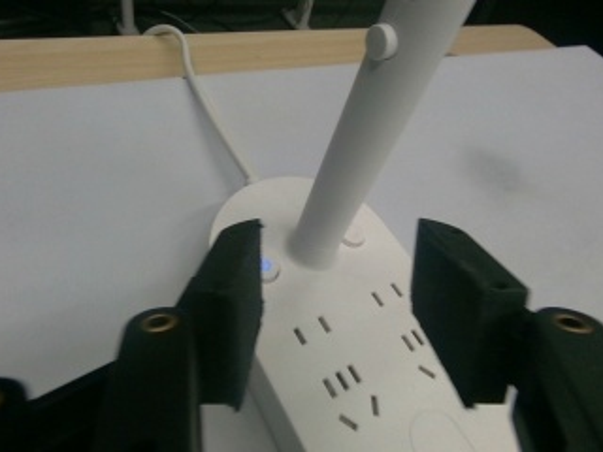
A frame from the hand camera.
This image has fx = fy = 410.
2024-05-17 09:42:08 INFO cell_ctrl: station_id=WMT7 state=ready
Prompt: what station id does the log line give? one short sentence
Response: The station id is WMT7.

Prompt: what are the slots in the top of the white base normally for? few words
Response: plugging in electrical devices

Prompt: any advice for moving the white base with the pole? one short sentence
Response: Lift it gently from the base and don't tug on its cable.

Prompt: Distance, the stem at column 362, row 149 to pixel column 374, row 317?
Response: About 8.3 centimeters.

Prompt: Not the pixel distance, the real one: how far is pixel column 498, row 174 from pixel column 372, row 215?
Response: About 17.1 centimeters.

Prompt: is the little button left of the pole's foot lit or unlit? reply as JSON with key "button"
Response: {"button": "lit"}

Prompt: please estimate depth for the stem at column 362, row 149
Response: About 14.0 centimeters.

